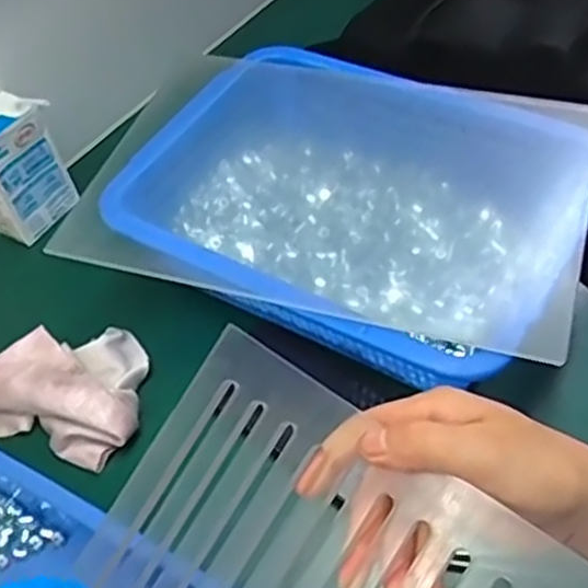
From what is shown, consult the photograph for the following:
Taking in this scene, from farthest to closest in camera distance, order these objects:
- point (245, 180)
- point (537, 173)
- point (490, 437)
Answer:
point (245, 180), point (537, 173), point (490, 437)

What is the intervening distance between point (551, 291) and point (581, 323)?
2.88 inches

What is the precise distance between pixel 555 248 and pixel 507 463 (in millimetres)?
205

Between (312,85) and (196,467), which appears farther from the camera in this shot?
(312,85)

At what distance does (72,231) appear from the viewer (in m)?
0.528

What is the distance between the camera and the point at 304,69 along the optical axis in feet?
2.009

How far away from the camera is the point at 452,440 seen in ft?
1.045

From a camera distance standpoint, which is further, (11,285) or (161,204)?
(11,285)

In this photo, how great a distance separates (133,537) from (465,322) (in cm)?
26.9

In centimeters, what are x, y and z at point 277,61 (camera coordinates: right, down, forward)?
(-1.3, -18.8, 62.4)

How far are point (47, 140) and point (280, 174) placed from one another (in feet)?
0.645

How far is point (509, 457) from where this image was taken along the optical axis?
316mm

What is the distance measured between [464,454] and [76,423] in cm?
30.1

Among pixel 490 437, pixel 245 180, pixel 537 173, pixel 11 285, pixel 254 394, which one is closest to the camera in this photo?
pixel 490 437

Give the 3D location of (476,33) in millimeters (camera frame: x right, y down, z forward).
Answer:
(159, -226, 665)

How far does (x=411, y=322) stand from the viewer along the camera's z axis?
539 millimetres

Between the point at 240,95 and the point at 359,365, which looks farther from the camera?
the point at 240,95

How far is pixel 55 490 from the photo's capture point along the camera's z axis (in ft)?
1.531

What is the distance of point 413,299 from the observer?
0.552 meters

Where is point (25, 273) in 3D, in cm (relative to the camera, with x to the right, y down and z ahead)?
(-24.3, -1.9, 70.3)

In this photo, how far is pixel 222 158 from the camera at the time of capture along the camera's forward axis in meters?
0.635

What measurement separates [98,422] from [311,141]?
0.290m

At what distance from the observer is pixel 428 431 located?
0.324 meters
